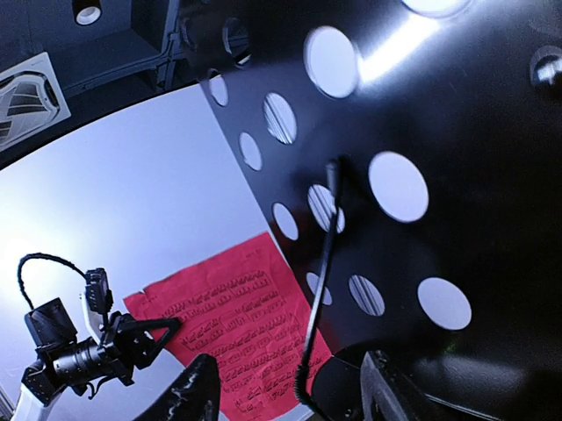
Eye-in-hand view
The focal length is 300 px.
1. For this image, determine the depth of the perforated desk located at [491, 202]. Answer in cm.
5.9 centimetres
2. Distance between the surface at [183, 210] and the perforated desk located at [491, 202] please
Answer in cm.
68.5 centimetres
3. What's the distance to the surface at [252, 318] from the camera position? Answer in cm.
34.3 centimetres
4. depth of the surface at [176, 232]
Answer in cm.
66.4 centimetres
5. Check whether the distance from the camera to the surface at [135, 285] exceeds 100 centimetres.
no
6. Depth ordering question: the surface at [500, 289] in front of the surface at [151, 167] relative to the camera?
yes
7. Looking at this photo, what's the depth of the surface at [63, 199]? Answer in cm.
55.7 centimetres
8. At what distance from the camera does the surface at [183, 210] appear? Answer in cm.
67.9 centimetres
